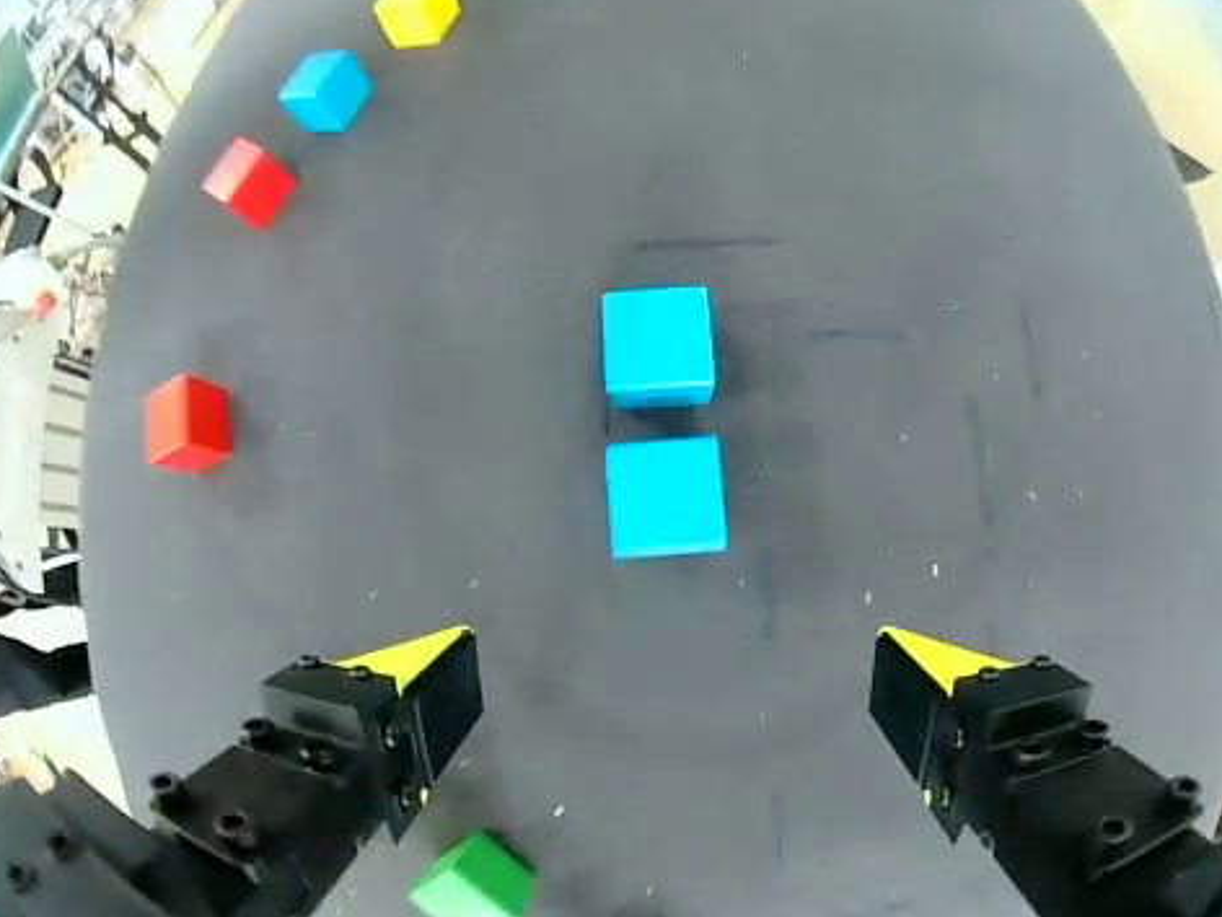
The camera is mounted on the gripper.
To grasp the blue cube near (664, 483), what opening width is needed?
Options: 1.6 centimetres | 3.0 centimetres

3.0 centimetres

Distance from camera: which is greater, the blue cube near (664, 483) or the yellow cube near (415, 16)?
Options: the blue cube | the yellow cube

the yellow cube

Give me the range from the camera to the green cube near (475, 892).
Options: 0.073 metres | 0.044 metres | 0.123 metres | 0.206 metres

0.123 metres

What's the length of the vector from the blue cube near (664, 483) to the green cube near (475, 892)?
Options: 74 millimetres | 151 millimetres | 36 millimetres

151 millimetres

